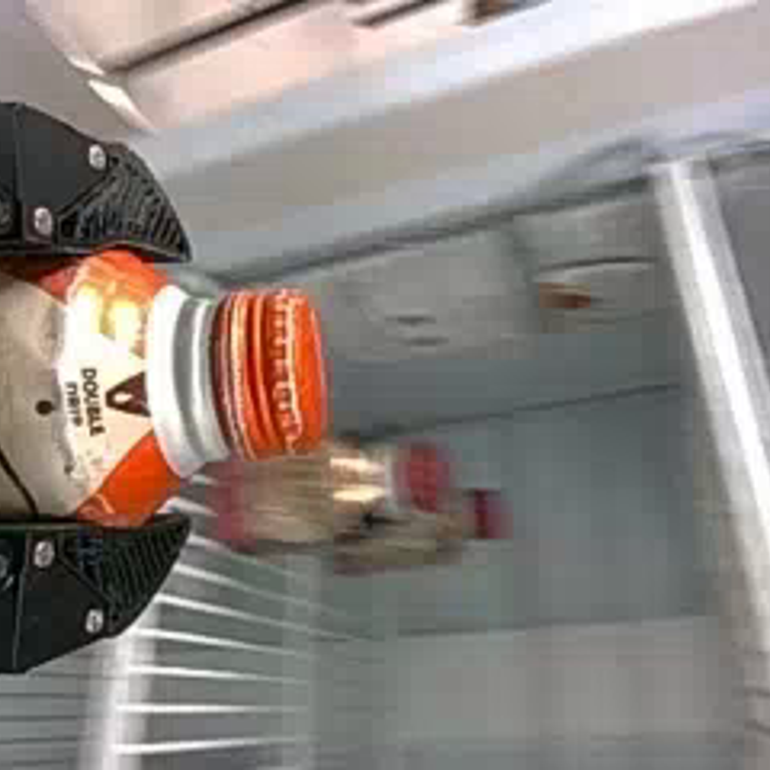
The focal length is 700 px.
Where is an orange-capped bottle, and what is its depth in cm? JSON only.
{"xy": [46, 383], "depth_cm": 13.6}
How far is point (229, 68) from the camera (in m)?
1.67
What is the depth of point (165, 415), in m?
0.15
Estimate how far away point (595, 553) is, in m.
0.61
